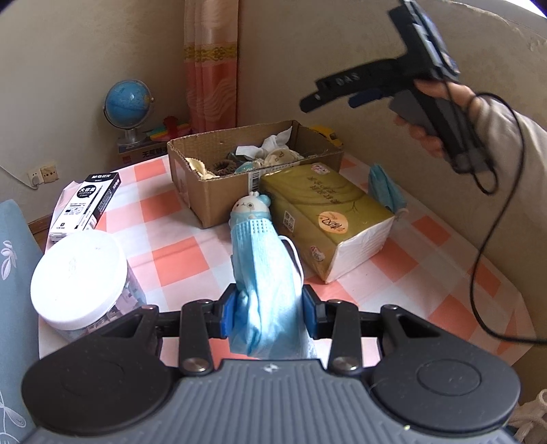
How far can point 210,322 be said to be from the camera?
0.094m

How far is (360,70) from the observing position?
0.626ft

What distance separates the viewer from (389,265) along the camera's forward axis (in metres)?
0.278

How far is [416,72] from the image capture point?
0.164 metres

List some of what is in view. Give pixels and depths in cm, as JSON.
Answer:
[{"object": "small plush toy", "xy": [251, 207], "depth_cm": 26.8}, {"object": "white-lidded jar", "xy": [77, 277], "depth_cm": 15.7}, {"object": "black-and-white carton", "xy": [87, 202], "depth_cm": 30.6}, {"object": "yellow tissue pack", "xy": [325, 212], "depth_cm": 24.6}, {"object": "blue face mask", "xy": [265, 273], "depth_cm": 12.7}, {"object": "box", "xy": [219, 191], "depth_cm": 27.7}]

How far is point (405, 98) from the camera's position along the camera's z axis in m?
0.210

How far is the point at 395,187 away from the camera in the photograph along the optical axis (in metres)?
0.314

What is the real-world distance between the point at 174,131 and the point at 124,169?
684 millimetres

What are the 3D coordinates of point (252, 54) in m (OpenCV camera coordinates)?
(-0.057, -0.565, 0.681)

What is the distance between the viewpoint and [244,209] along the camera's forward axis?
0.267m

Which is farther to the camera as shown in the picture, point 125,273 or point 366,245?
point 366,245

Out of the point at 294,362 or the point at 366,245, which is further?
the point at 366,245

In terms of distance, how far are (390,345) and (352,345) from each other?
16 millimetres

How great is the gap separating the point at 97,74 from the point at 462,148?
49.67 inches

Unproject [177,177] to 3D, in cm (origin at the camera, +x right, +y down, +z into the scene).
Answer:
(-12.9, -7.2, 33.6)

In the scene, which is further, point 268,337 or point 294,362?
point 268,337

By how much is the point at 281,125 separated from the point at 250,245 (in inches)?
13.77

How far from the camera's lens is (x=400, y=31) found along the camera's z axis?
15.0 cm
